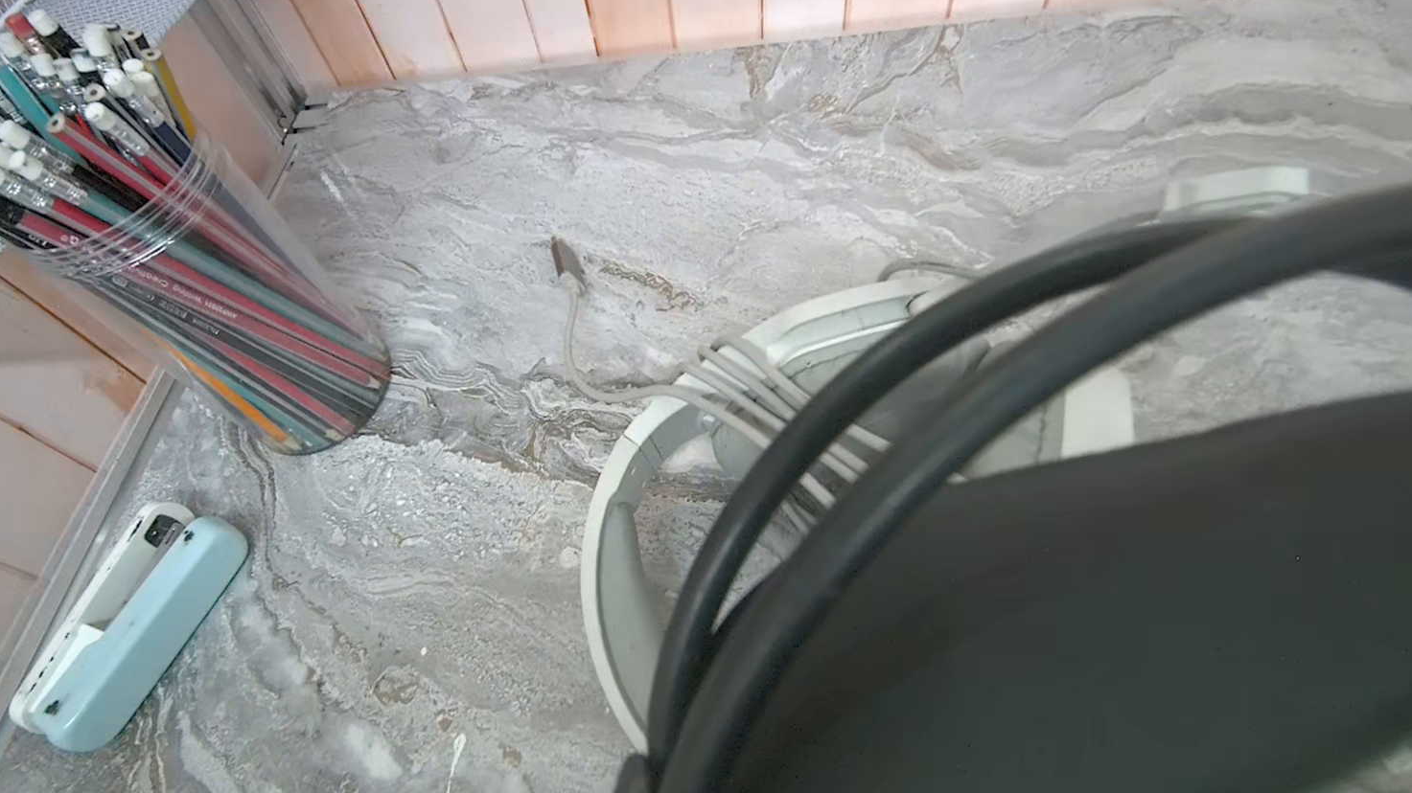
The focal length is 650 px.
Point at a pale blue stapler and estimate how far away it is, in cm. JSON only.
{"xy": [138, 623], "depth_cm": 29.6}
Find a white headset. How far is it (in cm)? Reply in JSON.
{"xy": [611, 563], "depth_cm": 25.0}
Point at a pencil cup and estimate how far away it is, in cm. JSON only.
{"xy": [185, 277], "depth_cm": 26.8}
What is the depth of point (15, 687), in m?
0.366
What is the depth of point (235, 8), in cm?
51.9
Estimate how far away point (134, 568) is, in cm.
31.6
